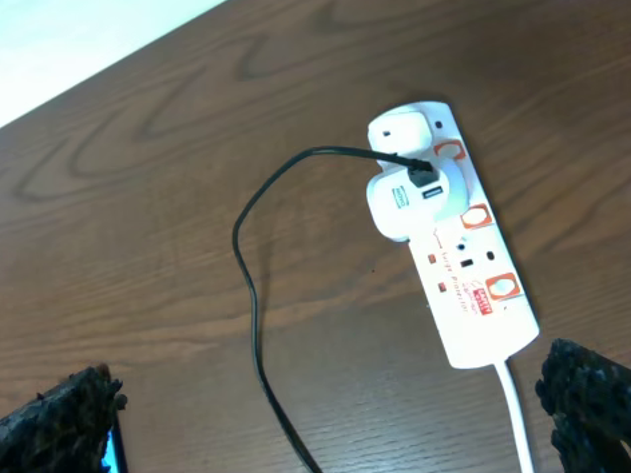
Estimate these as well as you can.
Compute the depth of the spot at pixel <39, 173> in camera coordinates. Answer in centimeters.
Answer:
52.5 cm.
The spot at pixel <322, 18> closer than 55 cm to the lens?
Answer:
Yes.
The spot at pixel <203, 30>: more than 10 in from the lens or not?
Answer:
Yes.
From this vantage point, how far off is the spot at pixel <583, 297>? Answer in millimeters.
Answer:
310 mm.
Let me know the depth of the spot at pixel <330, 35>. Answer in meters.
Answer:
0.412 m.
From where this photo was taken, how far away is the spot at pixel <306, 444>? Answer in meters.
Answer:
0.362 m.
